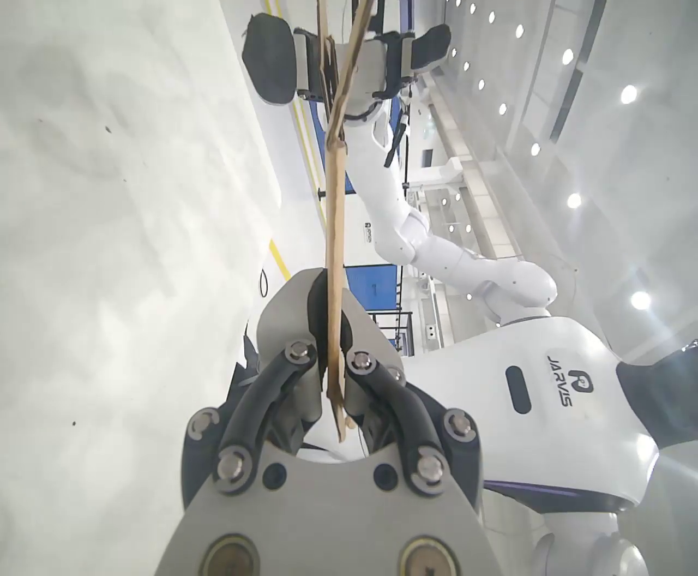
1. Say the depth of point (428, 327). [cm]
It's 520.0 centimeters away.
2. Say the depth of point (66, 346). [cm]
It's 19.1 centimeters away.
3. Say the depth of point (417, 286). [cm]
It's 554.8 centimeters away.
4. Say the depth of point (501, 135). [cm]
It's 493.8 centimeters away.
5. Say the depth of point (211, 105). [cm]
It's 37.6 centimeters away.
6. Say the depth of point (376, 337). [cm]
It's 10.3 centimeters away.
